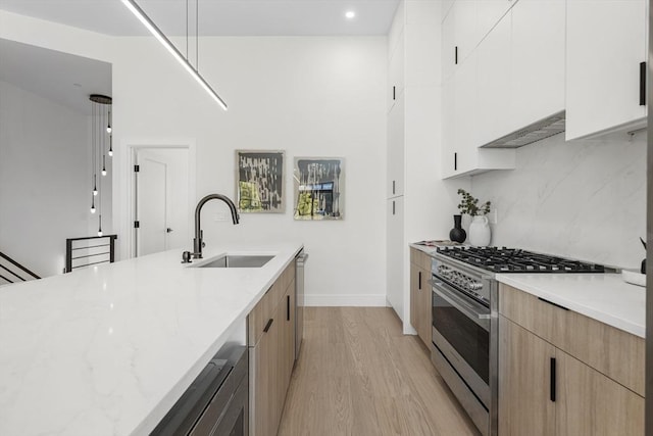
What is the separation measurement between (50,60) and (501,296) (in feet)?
17.8

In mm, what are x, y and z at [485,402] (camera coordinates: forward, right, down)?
(1604, 761, 886)

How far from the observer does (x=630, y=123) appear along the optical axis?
1177 millimetres

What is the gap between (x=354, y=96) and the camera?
4.19 m

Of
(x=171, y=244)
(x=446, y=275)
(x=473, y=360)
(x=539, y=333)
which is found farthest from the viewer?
(x=171, y=244)

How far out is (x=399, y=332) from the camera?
327 centimetres

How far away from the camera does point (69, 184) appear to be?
5.71 metres

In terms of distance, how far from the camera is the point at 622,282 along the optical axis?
4.40 ft

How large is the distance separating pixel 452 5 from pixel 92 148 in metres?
6.24

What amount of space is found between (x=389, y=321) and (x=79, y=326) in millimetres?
3203

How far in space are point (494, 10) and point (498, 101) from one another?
1.96ft

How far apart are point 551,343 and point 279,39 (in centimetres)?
425

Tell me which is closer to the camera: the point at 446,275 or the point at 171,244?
the point at 446,275

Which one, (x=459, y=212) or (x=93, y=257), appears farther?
(x=93, y=257)

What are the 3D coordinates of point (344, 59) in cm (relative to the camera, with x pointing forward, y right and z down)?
(418, 22, -198)

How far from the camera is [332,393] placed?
7.11 feet

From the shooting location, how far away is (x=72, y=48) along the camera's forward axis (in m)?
3.95

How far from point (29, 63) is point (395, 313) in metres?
5.44

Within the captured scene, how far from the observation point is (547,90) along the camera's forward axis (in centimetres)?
165

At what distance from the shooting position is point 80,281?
1312 millimetres

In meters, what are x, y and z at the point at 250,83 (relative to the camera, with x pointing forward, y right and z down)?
(4.20, -0.95, -1.69)

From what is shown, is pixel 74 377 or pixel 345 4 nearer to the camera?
pixel 74 377

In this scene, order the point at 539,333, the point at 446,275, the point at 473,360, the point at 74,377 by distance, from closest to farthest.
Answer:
1. the point at 74,377
2. the point at 539,333
3. the point at 473,360
4. the point at 446,275
